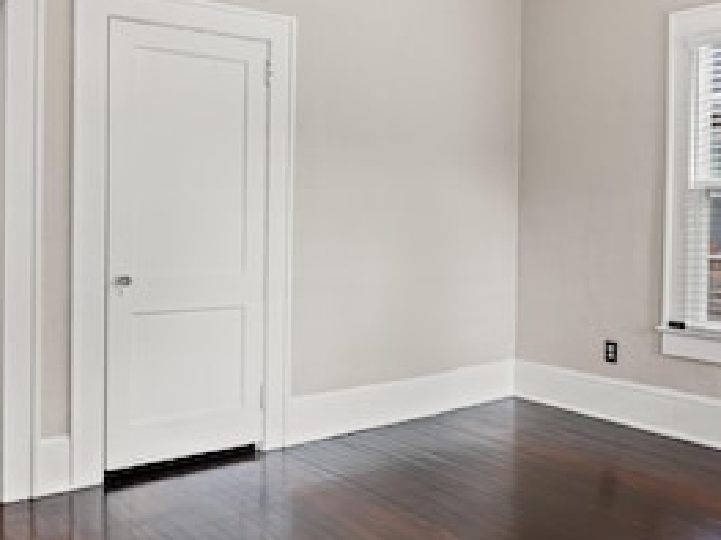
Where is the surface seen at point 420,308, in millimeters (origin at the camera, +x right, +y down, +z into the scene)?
(395, 231, 5119)

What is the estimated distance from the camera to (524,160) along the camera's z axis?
5.44 m

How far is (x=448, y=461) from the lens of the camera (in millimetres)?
4254

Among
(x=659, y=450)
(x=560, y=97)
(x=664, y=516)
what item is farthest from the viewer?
(x=560, y=97)

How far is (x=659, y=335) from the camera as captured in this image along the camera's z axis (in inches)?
182

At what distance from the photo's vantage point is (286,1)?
4421 millimetres

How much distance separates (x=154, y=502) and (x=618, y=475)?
216 cm

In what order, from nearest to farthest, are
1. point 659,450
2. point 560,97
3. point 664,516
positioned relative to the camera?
point 664,516 < point 659,450 < point 560,97

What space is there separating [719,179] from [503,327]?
5.89ft

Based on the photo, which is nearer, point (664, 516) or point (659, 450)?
point (664, 516)

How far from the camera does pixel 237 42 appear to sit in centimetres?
425

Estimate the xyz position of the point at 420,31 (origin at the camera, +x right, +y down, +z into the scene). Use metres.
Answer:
(0.39, -1.47, 4.97)

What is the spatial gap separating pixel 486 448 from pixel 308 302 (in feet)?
4.15

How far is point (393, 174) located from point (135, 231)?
1605 millimetres

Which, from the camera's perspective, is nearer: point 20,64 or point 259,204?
point 20,64

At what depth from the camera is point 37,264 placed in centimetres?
375

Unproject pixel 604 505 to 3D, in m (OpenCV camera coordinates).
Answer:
(1.09, 1.03, 3.60)

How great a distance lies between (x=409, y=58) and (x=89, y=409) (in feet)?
8.71

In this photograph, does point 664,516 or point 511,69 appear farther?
point 511,69

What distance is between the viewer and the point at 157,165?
13.3 feet

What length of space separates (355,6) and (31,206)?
6.90ft

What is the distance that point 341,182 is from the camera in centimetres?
473

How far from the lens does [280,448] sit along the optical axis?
4536mm
